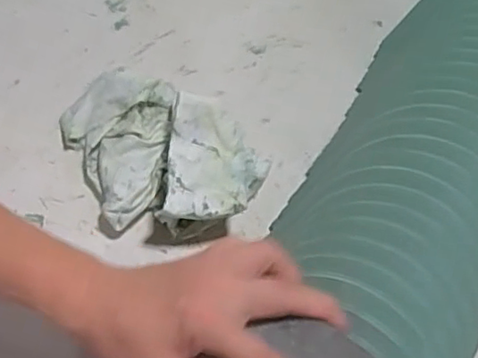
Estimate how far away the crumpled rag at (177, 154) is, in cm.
51.8
